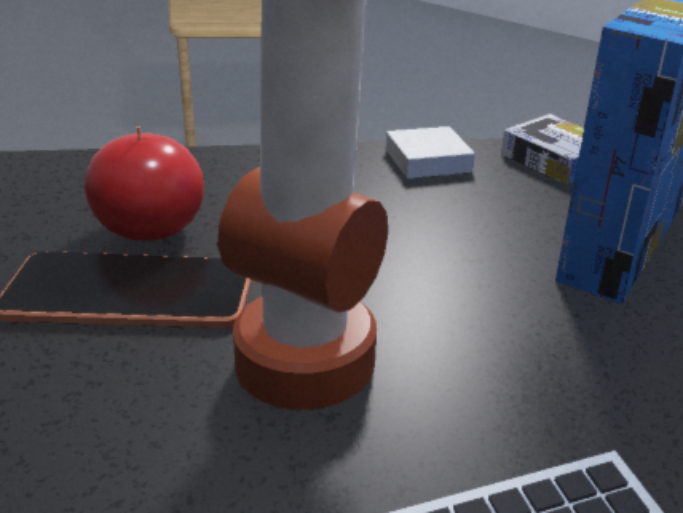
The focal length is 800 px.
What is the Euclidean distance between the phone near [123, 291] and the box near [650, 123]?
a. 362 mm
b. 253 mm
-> a
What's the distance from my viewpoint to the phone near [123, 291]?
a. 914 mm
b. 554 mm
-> b
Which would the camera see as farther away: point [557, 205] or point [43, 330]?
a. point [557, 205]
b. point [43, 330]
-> a
